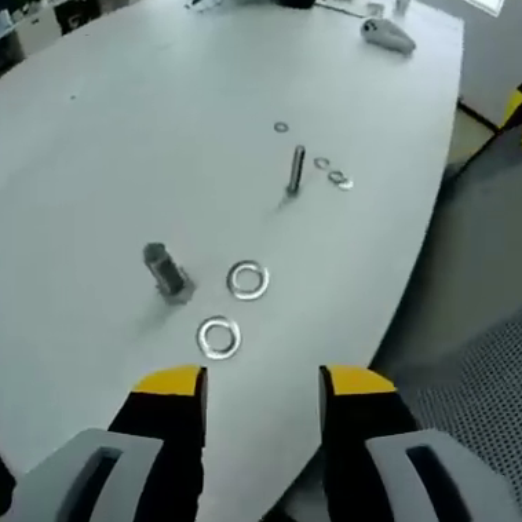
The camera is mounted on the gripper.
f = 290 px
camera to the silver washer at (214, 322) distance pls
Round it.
23cm
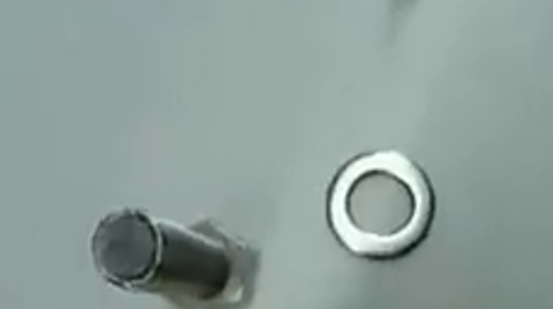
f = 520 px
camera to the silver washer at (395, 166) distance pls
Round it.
18cm
